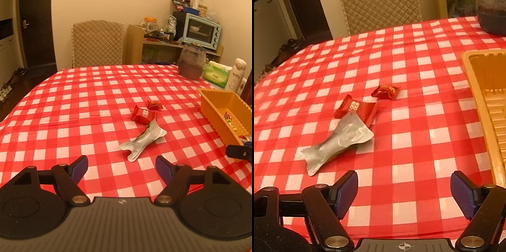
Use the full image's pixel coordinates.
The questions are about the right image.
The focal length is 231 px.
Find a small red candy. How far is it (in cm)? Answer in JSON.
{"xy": [386, 92], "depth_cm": 39.9}
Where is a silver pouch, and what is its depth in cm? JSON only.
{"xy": [339, 142], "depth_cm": 31.9}
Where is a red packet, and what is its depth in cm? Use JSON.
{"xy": [356, 109], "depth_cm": 36.5}
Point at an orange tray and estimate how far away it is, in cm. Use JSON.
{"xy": [479, 92], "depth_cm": 28.0}
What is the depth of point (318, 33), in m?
3.023
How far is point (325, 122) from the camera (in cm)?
39.2
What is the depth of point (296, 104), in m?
0.456
